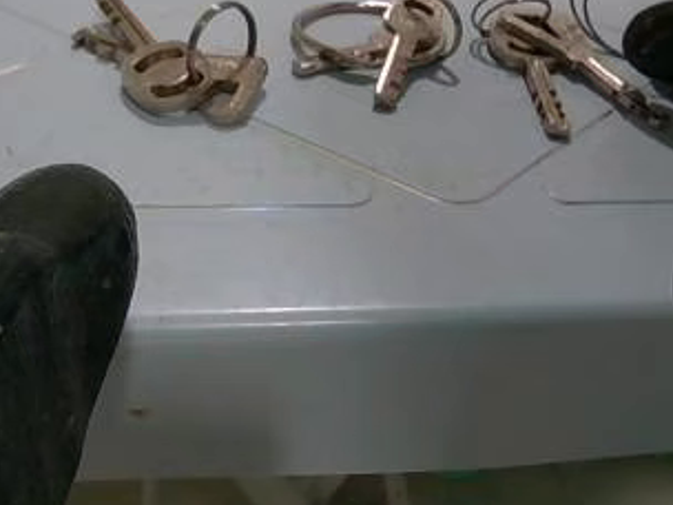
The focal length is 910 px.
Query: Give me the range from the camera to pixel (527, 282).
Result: The depth is 0.170 meters.
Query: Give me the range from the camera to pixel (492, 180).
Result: The depth is 0.196 meters.
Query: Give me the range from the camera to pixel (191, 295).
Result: The depth is 0.159 meters.
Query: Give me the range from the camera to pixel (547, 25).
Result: The depth is 0.248 meters.
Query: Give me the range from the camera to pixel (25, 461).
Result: The depth is 0.075 meters.
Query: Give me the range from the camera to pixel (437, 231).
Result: The depth is 0.180 meters.
